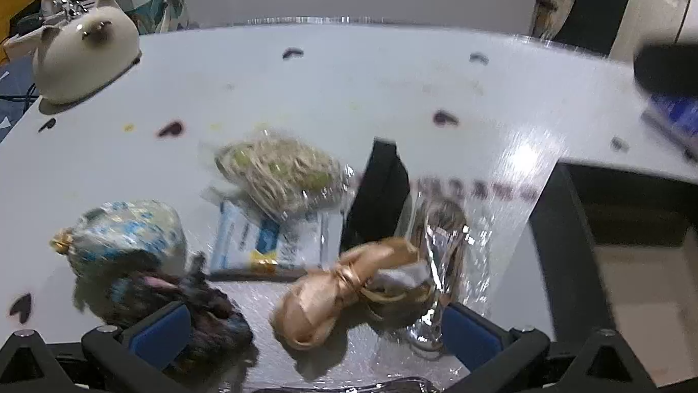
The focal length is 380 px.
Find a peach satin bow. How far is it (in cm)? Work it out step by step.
Pixel: (342, 294)
Edges: (279, 339), (394, 238)
Size in the image = sqrt((394 - 279)**2 + (339 - 238)**2) = 153 px
Physical size ~ 9.2 cm
Depth = focal length * physical size / size in the image = 380 * 9.2 / 153 = 22.8 cm
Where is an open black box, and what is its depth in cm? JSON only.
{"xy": [639, 268], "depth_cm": 24.3}
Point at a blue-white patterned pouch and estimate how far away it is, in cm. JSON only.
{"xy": [128, 237], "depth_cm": 23.5}
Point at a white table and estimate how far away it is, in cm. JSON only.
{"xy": [368, 84], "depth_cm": 42.1}
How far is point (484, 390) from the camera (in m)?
0.067
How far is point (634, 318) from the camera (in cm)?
21.7
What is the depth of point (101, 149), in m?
0.374
